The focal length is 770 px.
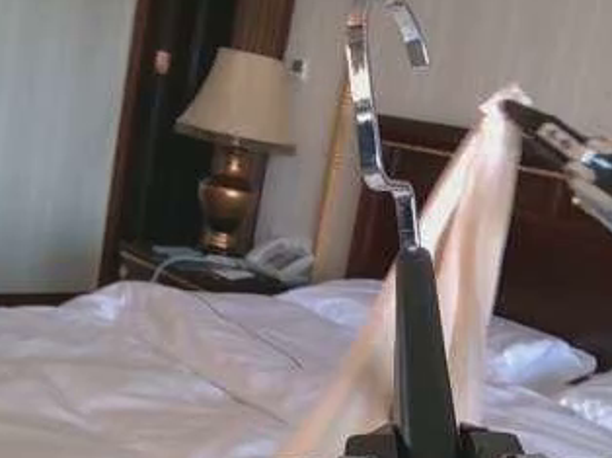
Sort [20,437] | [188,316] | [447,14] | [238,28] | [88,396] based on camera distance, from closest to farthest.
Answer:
[20,437] → [88,396] → [188,316] → [447,14] → [238,28]

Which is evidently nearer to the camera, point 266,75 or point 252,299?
point 252,299

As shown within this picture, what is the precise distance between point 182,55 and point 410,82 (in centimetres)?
165.7

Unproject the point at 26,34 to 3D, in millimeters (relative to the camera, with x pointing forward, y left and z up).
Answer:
(3601, 1231, 861)

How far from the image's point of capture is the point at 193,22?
390.5 centimetres

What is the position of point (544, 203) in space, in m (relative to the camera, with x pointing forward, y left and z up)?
(2.088, -0.665, 0.071)

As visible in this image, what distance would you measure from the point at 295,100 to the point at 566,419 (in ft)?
6.26

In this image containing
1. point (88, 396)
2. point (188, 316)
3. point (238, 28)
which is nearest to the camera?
point (88, 396)

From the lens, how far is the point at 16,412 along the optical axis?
1.18 m

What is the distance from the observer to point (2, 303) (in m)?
3.73

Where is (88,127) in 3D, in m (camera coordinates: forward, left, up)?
(3.868, 1.038, 0.485)

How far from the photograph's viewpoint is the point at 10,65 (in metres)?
3.58

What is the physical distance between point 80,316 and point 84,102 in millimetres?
2225

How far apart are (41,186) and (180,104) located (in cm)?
75.8

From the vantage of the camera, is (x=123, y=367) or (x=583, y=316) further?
(x=583, y=316)

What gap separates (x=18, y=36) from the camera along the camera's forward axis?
357.8 centimetres

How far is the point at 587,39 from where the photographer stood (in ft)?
6.85

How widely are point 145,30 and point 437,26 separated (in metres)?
1.81

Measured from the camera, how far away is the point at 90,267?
13.154 ft

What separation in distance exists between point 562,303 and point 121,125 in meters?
2.56

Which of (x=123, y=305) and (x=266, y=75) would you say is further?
(x=266, y=75)

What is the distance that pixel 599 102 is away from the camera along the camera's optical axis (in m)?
2.05

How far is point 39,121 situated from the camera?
3.71m
